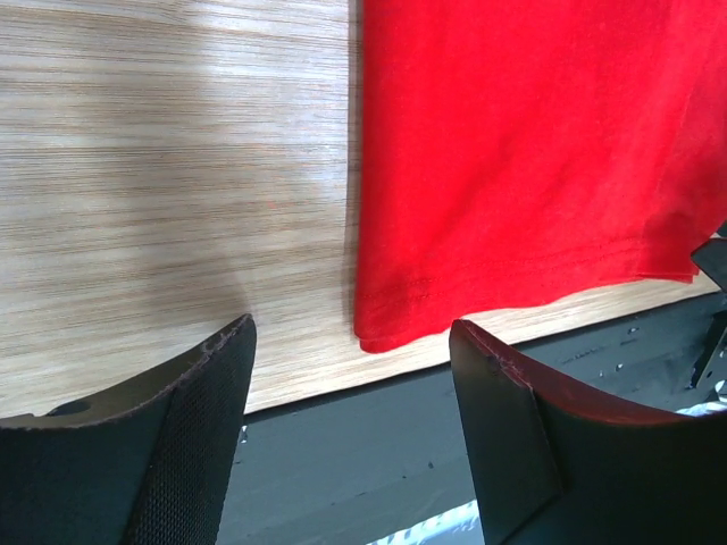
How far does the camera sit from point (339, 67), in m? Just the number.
0.128
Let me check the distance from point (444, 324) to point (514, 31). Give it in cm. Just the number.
10.9
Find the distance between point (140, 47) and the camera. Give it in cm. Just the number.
10.5
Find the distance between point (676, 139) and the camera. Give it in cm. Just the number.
20.9
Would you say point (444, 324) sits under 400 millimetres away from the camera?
Yep
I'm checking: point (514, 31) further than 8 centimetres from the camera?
Yep
